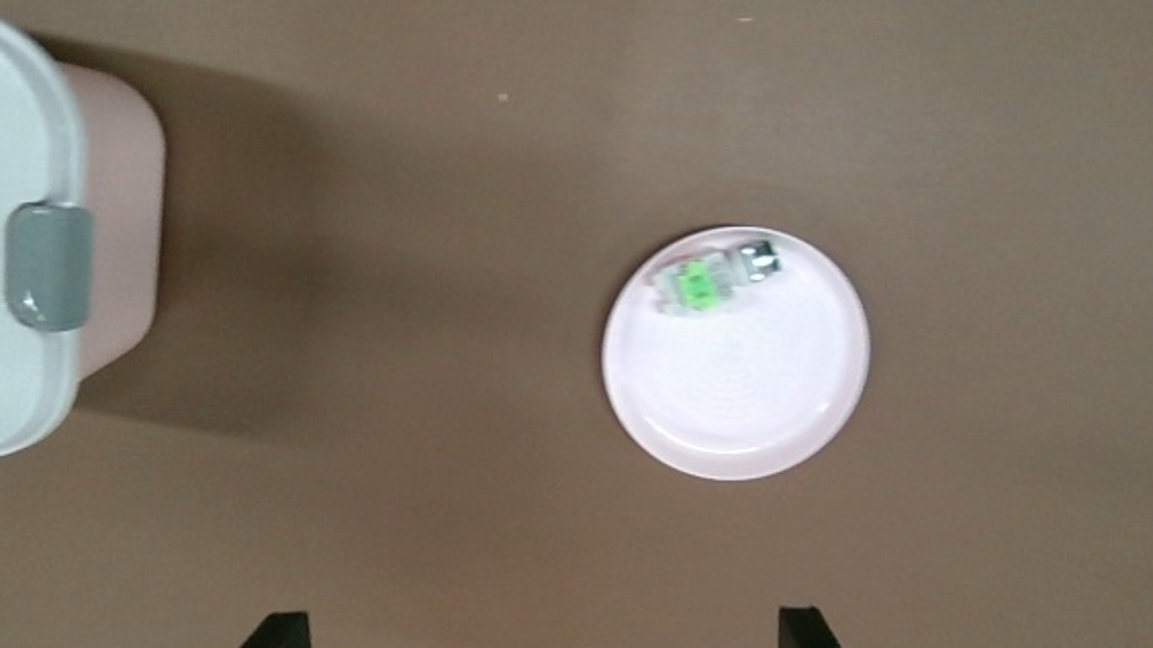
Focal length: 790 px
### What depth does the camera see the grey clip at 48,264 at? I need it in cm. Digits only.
40.0

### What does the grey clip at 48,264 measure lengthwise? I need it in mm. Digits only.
66

